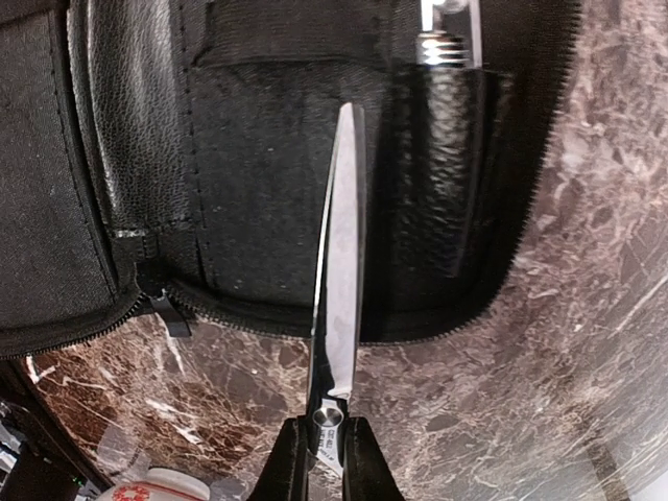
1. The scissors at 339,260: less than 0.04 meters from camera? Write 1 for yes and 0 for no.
0
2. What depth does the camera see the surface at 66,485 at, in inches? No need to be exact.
8 inches.
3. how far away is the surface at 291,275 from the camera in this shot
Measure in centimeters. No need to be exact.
10 centimeters.
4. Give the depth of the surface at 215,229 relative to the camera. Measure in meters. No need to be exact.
0.10 meters.
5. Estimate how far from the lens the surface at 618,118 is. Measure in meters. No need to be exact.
0.08 meters.
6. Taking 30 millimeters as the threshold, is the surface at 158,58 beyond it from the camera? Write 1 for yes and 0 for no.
1
